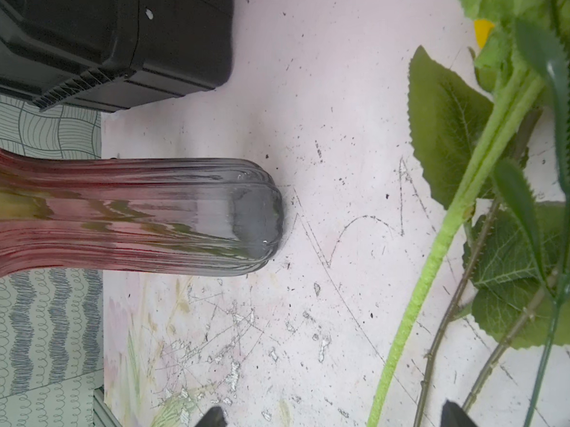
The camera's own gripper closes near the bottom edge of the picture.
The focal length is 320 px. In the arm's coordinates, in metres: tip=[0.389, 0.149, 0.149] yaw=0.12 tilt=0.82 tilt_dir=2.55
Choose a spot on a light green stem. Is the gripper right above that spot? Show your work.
Light green stem: at (415, 297)
Spot straight below the gripper: (468, 333)
Error right in the image ≈ -0.008 m
Error up in the image ≈ 0.025 m
Image right, in the arm's axes = (cos(yaw), sin(yaw)) = (cos(0.12), sin(0.12)) = (0.993, 0.120)
Image up, in the arm's axes = (-sin(yaw), cos(yaw)) = (-0.120, 0.993)
Move = error right * image right + error up * image up = -0.008 * (0.993, 0.120) + 0.025 * (-0.120, 0.993) = (-0.011, 0.024) m
New position = tip + move = (0.389, 0.149) + (-0.011, 0.024) = (0.378, 0.173) m
Length of the move = sqrt((-0.011)^2 + 0.024^2) = 0.026 m
Lined up (within 0.02 m)? 0.026 >= 0.02, so no
